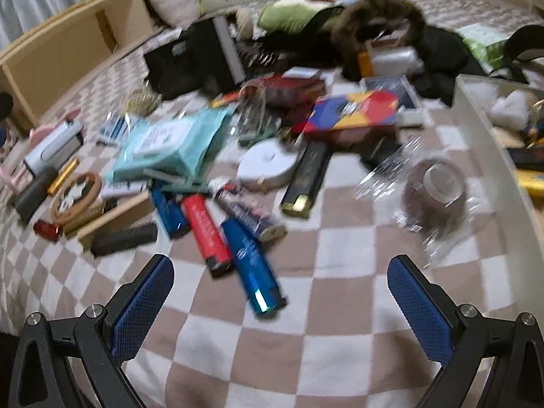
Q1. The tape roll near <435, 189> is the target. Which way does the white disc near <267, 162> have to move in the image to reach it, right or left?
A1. Right.

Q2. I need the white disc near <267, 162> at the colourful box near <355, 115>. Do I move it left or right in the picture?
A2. Right.

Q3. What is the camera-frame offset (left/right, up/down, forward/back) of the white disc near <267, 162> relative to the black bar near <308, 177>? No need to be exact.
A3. Left 34mm; up 13mm; forward 16mm.

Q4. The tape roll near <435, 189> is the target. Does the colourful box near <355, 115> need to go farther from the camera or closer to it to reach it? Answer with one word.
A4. Closer.

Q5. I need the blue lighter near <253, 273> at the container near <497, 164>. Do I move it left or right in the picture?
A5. Right.

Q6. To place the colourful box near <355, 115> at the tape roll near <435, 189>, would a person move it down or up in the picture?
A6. Down.

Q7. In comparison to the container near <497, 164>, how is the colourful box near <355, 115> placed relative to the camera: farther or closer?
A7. Farther.

